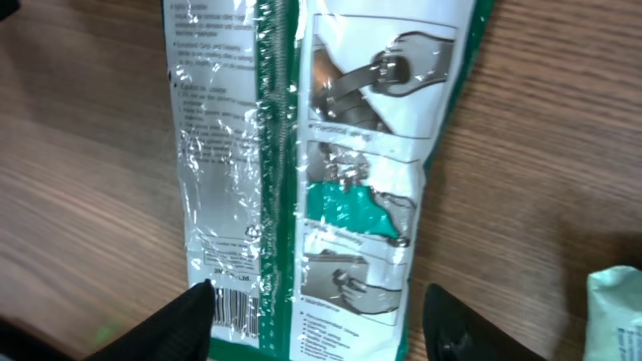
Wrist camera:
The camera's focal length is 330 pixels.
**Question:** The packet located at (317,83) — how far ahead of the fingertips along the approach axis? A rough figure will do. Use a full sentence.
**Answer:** Ignoring sideways offset, the packet located at (317,83) is ahead of the fingertips along the gripper's pointing direction by 6 centimeters.

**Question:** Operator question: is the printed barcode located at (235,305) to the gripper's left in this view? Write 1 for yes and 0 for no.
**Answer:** 1

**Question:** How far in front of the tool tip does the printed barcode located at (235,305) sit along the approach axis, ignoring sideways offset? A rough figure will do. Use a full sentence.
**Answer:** The printed barcode located at (235,305) lies ahead of the gripper tips, along the gripper axis, by 7 centimeters.

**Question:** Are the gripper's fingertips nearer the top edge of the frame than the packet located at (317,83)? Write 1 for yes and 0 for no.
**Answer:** 0.

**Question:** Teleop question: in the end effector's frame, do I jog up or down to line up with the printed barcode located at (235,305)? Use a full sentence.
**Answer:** In the gripper frame, pointing straight at the printed barcode located at (235,305) requires the gripper to move down.

